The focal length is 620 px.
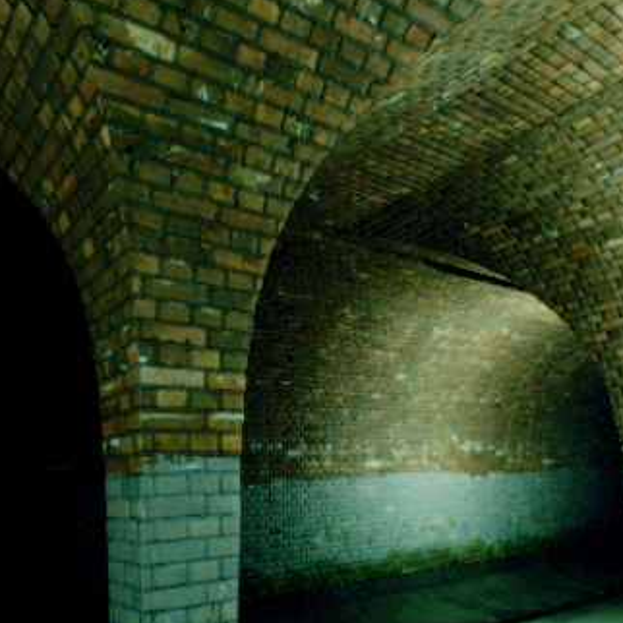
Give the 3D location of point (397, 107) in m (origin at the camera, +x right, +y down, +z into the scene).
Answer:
(0.58, -1.36, 4.50)

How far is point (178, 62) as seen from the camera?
8.54 ft

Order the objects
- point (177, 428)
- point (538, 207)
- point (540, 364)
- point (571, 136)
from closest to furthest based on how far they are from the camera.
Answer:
1. point (177, 428)
2. point (571, 136)
3. point (538, 207)
4. point (540, 364)

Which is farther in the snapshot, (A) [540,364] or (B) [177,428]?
(A) [540,364]

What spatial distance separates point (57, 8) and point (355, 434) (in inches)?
319

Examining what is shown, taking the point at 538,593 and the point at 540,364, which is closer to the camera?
the point at 538,593

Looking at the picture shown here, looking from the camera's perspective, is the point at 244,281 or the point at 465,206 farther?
the point at 465,206

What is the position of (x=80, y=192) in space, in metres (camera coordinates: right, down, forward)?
(-1.04, -0.51, 2.83)

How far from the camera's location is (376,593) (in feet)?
30.1

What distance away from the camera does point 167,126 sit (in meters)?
2.64

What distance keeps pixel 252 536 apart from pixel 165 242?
6523 mm

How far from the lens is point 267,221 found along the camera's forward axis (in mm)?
2985

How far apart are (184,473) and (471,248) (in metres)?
4.58

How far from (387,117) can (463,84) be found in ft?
1.77

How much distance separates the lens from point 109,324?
2805 millimetres

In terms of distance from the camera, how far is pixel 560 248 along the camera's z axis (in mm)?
5928

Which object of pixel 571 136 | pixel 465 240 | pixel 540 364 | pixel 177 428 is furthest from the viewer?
pixel 540 364

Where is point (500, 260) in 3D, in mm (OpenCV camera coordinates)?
(1866, -469, 6344)

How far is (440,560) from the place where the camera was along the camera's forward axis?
1034cm

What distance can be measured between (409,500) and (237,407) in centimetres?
817

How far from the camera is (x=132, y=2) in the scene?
2.44 meters

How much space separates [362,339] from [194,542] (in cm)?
694

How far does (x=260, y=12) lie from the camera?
2.70 meters
